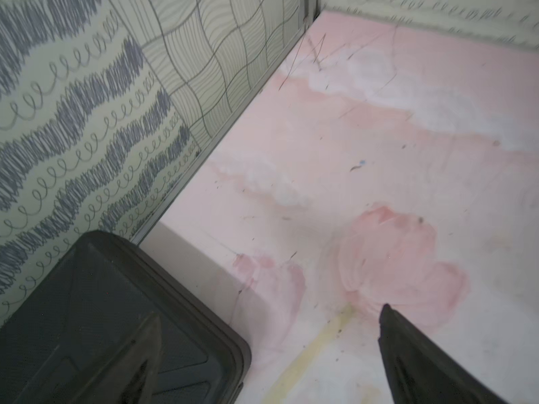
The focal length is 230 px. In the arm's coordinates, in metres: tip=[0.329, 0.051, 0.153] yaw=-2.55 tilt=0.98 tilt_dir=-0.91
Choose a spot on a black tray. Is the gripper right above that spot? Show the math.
Black tray: pixel (109, 315)
Going straight down, the gripper lands at: (287, 328)
Offset right in the picture: about -0.130 m
Offset up in the picture: about 0.008 m
Picture right, in the arm's axes = (cos(yaw), sin(yaw)) = (cos(-2.55), sin(-2.55)) = (-0.830, -0.558)
Picture up, in the arm's axes = (-sin(yaw), cos(yaw)) = (0.558, -0.830)
Move = offset right * picture right + offset up * picture up = -0.130 * (-0.830, -0.558) + 0.008 * (0.558, -0.830) = (0.112, 0.066) m
Target = tip + move = (0.329, 0.051) + (0.112, 0.066) = (0.441, 0.117) m
Length of the move = sqrt(0.112^2 + 0.066^2) = 0.130 m
Lined up (within 0.02 m)? 0.130 >= 0.02, so no
